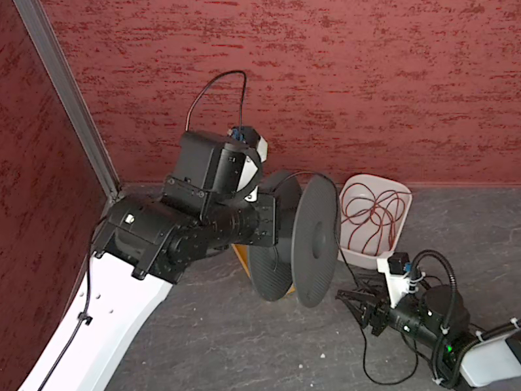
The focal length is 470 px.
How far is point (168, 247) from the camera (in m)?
0.430
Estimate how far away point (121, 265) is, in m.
0.424
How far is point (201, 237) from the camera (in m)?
0.462
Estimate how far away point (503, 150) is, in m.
1.177
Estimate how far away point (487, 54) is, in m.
0.971
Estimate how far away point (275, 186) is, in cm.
66.3
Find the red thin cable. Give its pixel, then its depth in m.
(382, 207), 1.178 m
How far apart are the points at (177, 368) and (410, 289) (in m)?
0.484
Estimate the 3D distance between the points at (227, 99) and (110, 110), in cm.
28.2
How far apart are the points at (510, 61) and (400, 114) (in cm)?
25.1
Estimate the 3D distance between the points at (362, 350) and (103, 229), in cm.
63.8
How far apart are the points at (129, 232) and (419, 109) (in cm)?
81.3
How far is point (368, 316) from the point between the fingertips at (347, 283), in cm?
9.0
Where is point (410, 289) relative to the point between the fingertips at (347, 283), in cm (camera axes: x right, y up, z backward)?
10.3, -0.2, 8.1
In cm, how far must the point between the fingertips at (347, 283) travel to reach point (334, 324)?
14.6
